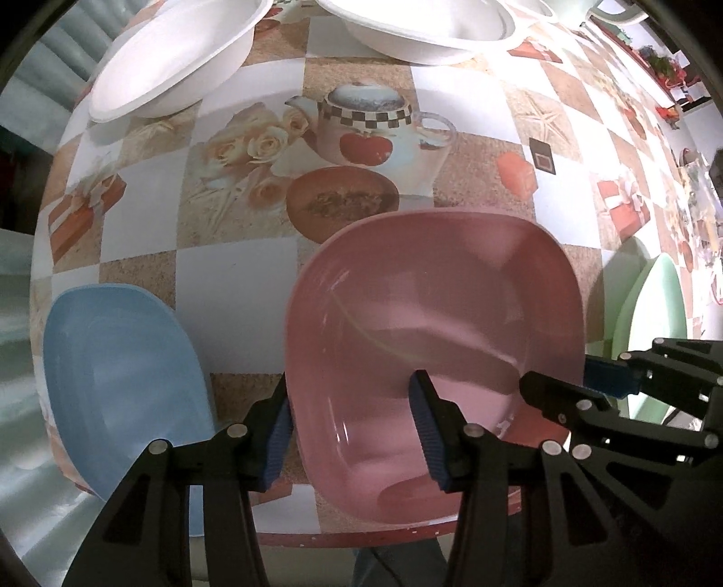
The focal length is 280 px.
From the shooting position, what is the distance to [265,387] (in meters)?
0.13

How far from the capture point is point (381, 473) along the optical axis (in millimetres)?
119

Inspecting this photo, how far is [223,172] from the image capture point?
0.13 meters

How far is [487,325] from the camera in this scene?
116 mm

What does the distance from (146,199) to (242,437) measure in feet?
0.50

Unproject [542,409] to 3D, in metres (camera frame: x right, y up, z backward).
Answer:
(0.085, -0.047, -0.100)

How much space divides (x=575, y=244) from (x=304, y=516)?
0.794 feet

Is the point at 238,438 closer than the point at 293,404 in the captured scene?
Yes

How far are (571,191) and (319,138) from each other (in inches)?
6.70

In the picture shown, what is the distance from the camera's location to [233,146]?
0.418 ft

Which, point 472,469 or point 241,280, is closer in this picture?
point 472,469

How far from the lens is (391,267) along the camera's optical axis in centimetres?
11.1

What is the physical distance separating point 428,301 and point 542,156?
0.14 metres

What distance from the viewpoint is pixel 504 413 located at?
121 millimetres

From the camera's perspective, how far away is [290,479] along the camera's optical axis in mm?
129

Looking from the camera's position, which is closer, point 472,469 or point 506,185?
point 472,469

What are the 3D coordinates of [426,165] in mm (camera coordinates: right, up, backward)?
(37, 77, -133)

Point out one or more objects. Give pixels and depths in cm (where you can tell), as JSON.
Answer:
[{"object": "tablecloth", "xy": [235, 270], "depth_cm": 12.7}, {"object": "square pink bowl", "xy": [433, 316], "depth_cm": 11.5}, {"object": "blue bowl", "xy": [121, 361]}]
